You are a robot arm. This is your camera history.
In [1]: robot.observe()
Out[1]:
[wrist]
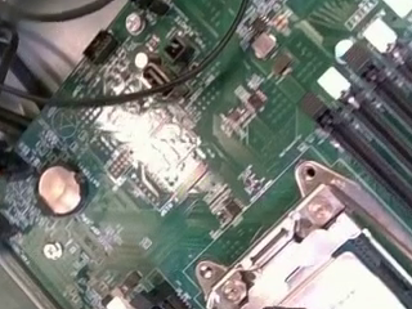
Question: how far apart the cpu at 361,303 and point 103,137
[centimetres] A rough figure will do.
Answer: 12

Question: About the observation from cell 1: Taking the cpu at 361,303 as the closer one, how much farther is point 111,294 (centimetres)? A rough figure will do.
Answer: 4

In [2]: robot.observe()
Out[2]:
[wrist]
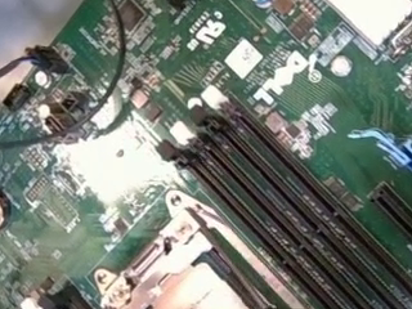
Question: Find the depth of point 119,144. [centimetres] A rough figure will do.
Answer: 24

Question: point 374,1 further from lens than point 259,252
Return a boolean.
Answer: false

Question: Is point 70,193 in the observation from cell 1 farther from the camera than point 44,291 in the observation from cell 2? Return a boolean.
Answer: false

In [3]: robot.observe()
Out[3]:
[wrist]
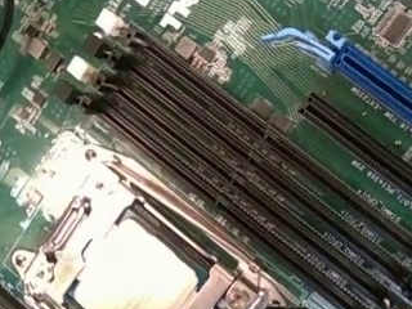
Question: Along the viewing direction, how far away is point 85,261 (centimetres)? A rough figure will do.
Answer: 20

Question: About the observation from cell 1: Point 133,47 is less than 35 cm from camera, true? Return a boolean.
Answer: true

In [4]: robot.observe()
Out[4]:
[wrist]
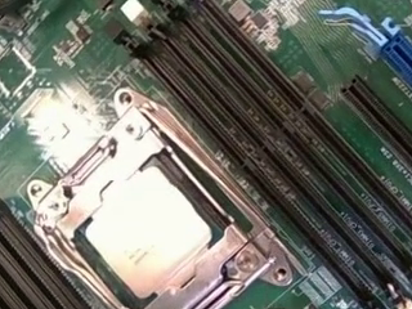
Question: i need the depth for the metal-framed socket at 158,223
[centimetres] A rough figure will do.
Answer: 20

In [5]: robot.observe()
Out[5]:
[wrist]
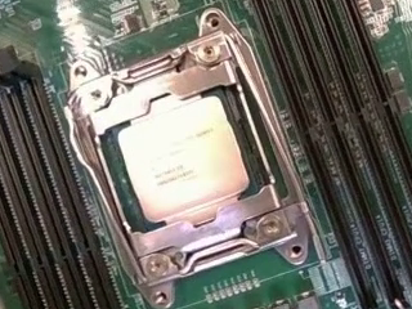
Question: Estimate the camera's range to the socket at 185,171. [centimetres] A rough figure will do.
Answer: 19

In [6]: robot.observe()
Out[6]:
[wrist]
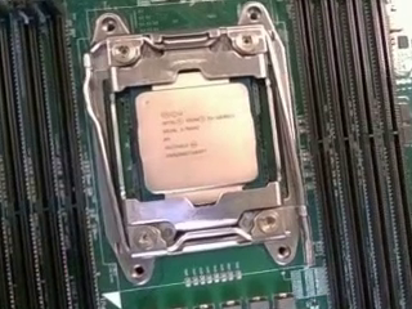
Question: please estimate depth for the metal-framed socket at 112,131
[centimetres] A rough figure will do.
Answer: 19

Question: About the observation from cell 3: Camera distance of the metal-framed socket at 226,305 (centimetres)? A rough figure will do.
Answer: 19

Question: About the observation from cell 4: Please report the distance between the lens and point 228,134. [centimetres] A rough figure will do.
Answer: 20

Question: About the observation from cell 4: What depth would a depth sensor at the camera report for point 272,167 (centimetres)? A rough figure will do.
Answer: 19

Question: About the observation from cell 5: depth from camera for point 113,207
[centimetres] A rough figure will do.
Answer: 20

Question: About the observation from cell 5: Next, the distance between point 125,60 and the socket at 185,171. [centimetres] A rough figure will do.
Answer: 5

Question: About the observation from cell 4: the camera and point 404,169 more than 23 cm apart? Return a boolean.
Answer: false

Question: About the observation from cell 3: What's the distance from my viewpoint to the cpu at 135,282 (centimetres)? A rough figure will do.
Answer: 20

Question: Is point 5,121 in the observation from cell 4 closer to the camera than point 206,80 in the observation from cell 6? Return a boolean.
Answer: false

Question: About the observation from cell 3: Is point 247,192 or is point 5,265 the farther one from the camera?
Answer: point 5,265

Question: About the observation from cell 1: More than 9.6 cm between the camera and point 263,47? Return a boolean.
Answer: true

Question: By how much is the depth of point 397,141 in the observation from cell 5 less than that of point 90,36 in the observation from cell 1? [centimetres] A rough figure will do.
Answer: 4

